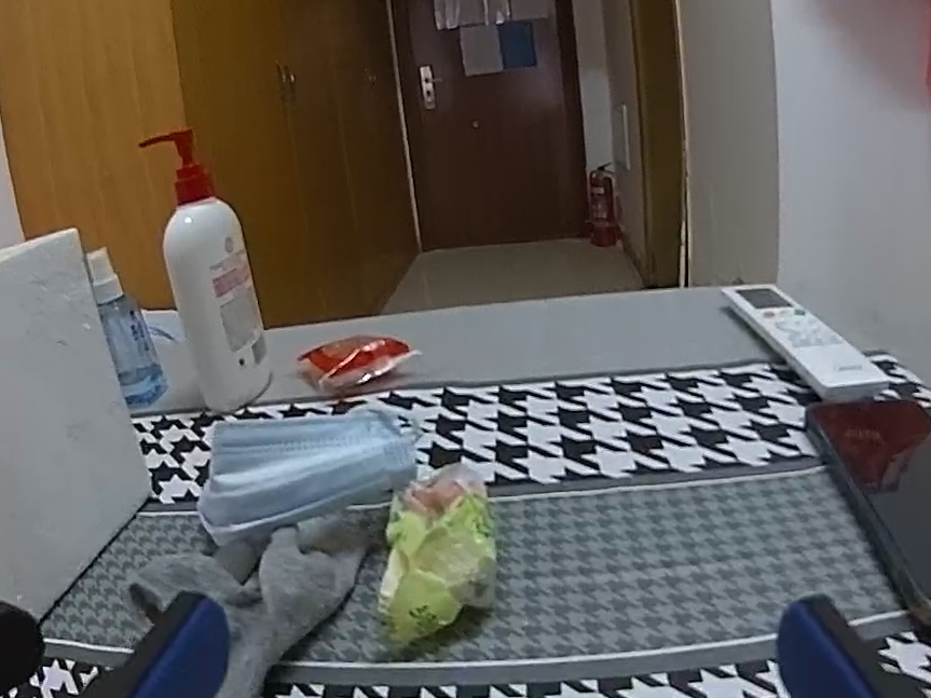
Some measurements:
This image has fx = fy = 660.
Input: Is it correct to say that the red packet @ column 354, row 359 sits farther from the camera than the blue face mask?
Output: Yes
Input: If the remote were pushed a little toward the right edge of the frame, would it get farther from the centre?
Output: Yes
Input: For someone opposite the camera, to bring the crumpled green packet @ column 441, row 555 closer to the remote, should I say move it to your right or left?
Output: Left
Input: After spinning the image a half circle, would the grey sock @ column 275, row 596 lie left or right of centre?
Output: Right
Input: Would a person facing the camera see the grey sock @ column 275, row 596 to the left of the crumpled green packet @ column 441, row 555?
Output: No
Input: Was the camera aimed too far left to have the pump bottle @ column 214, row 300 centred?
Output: No
